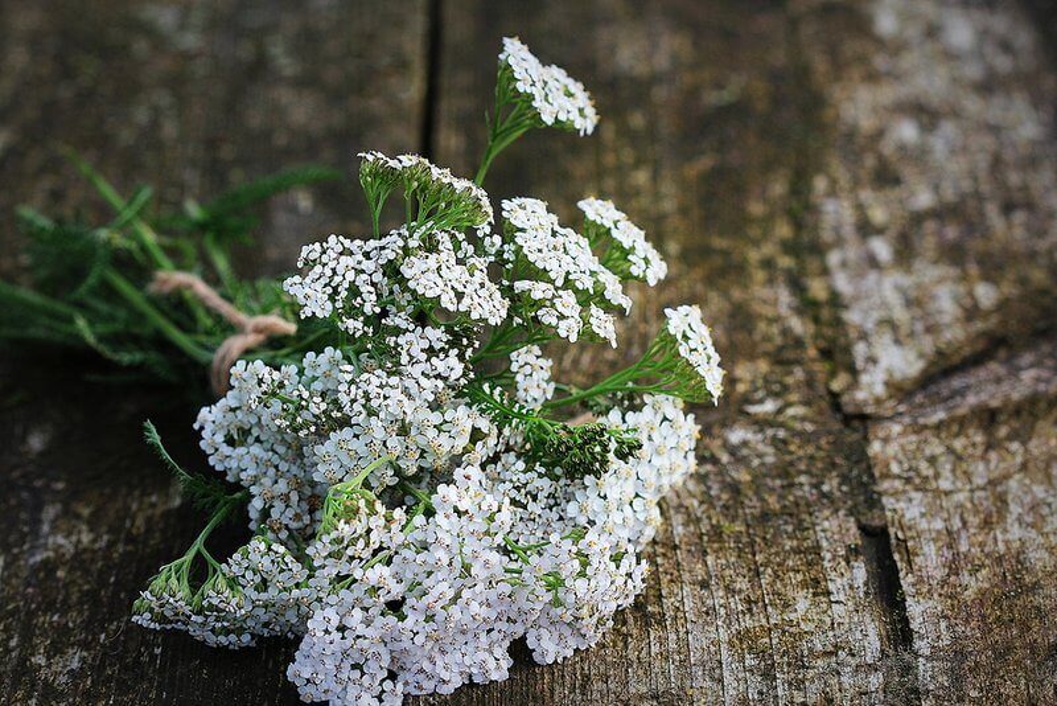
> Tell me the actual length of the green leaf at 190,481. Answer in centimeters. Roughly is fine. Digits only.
3
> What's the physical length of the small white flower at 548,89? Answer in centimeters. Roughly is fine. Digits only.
4
